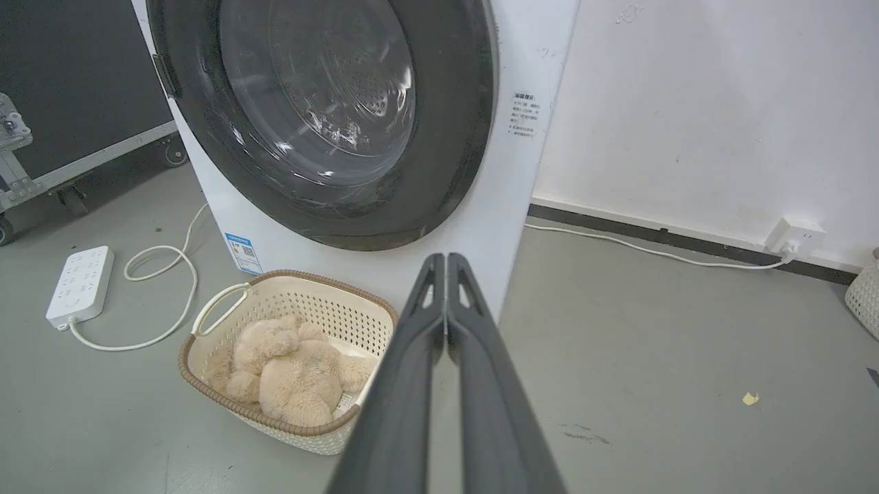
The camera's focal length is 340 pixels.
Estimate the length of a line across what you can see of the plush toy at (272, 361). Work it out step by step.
True size ≈ 19.4 cm
Edges: (235, 343), (340, 394)
Size in pixels = √((340 − 235)² + (394 − 343)²) = 117 px
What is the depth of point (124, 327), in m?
0.686
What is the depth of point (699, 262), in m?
0.909
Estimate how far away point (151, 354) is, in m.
0.640
